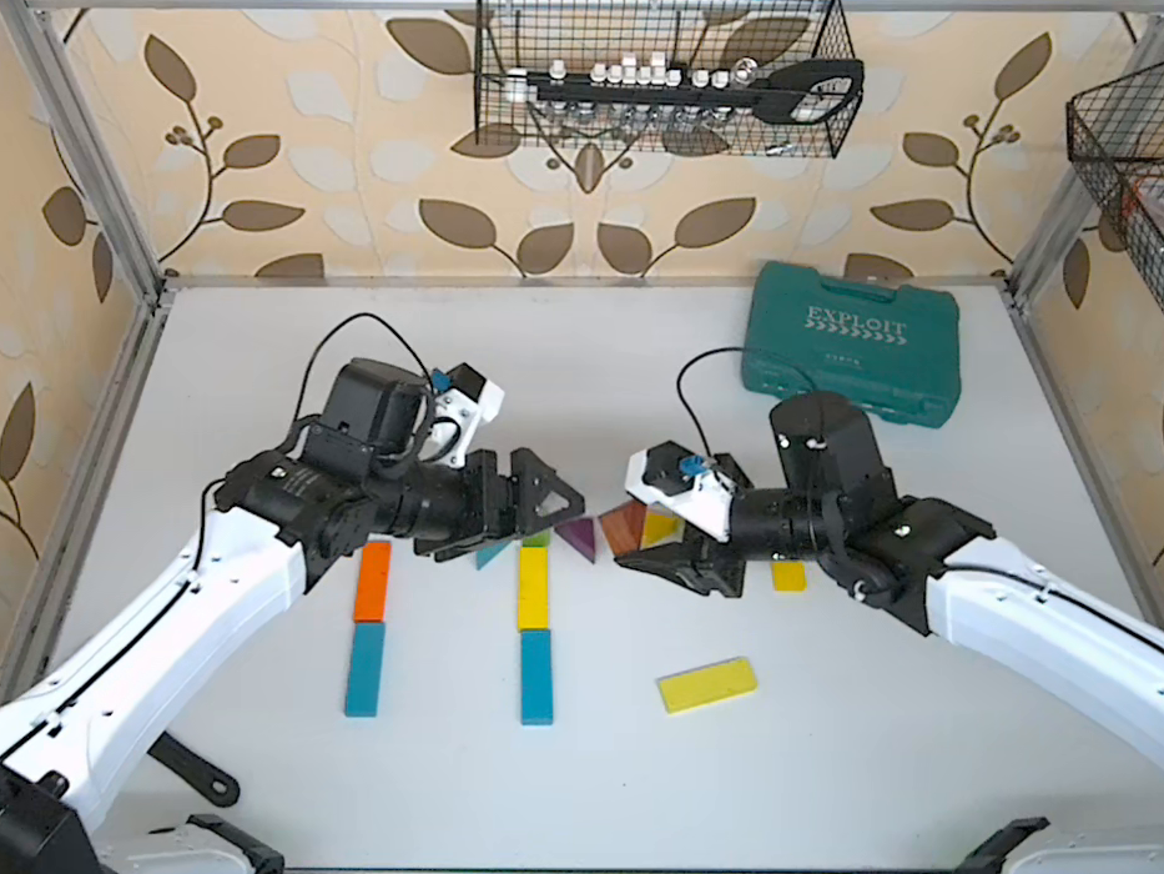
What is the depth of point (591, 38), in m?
0.966
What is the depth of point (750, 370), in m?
1.099
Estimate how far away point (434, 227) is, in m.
1.204
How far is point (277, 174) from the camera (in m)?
1.133
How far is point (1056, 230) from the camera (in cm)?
117.6
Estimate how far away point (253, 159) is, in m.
1.111
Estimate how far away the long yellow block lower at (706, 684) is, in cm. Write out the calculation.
Edge pixels: (659, 698), (754, 671)
Actual span: about 9.6 cm
Span in the image = sqrt((754 - 659)^2 + (698 - 671)^2) = 99 px
Focal length: about 920 px
Distance = focal length * actual span / span in the image = 920 * 9.6 / 99 = 89.2 cm
